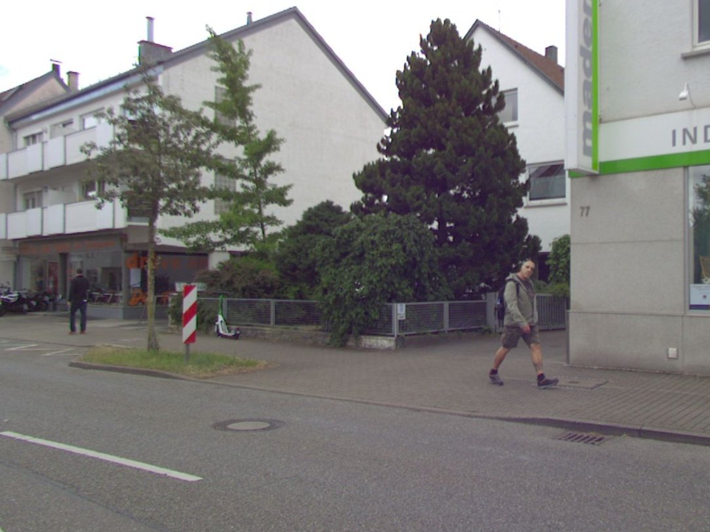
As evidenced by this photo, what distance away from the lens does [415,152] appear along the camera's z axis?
15.8m

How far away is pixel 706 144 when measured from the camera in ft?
29.6

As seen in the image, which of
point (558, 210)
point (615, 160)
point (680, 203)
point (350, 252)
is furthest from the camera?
point (558, 210)

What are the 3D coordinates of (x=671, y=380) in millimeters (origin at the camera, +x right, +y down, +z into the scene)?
(4447, 1564, 8743)

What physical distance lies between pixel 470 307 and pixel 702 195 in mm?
7603

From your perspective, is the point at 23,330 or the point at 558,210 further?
the point at 23,330

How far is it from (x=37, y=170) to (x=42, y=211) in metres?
1.85

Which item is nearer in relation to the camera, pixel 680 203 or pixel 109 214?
pixel 680 203

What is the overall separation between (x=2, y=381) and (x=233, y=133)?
477 inches

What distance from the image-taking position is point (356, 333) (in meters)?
13.9

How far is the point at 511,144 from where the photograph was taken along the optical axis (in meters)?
16.2

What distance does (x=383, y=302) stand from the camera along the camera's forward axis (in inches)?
544

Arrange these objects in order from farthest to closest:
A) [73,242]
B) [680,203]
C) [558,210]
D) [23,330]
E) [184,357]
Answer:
[73,242], [23,330], [558,210], [184,357], [680,203]

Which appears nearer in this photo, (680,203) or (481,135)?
(680,203)

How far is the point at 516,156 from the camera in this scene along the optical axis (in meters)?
16.3

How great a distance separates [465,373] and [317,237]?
6.26 metres

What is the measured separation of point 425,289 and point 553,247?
7342 millimetres

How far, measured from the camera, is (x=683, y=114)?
30.4 ft

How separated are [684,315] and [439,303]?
8326 mm

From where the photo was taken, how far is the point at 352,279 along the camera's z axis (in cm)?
1396

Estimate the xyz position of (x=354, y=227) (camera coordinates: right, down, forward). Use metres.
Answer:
(0.02, -0.85, 14.71)

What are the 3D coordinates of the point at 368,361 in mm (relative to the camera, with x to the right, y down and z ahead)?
(265, 1689, 11870)

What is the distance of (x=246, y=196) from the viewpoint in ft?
72.0
